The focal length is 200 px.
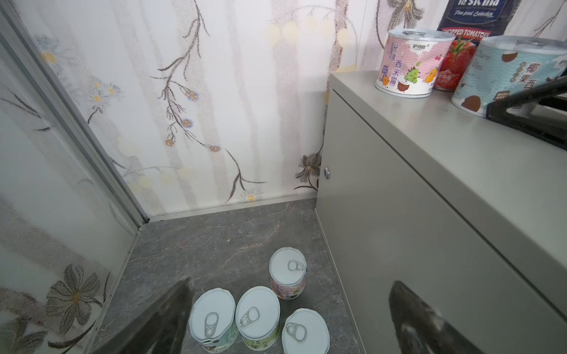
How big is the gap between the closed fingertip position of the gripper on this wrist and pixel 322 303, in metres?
0.366

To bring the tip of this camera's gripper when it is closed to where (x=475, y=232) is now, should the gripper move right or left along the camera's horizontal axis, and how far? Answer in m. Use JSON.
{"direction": "right", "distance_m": 0.126}

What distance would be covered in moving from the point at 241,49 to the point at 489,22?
375mm

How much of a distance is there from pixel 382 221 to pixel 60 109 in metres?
0.574

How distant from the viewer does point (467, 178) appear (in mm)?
141

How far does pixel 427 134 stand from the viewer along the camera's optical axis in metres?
0.187

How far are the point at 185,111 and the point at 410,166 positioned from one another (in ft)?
1.468

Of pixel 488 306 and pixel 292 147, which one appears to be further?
pixel 292 147

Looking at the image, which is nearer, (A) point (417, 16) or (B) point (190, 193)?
(A) point (417, 16)

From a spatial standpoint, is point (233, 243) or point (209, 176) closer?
point (233, 243)

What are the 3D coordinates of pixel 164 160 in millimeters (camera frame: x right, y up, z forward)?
(-315, 34, 493)

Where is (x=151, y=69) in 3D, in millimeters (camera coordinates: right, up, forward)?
(-268, 190, 381)

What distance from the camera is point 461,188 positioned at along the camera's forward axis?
13.9 cm

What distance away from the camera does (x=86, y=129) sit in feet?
1.327

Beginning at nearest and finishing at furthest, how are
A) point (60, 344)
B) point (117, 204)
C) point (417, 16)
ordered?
point (60, 344), point (417, 16), point (117, 204)

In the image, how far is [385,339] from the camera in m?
0.266

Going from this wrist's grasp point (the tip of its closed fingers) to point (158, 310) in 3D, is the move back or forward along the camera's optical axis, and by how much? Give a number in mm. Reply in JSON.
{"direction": "back", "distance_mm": 22}

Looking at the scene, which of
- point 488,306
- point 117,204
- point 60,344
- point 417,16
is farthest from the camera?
point 117,204

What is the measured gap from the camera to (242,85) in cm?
43.6

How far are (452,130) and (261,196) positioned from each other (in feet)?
1.693

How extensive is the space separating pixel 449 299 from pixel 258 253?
0.386 m

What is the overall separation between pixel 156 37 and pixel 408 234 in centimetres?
48.7

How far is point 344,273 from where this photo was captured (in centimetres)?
38.7

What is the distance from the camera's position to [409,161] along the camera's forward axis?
18.6 cm

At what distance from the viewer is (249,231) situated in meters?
0.521

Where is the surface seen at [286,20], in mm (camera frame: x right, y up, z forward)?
(-8, 282, 385)

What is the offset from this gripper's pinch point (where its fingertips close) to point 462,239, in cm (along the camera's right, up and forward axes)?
(12.5, 0.7, 4.9)
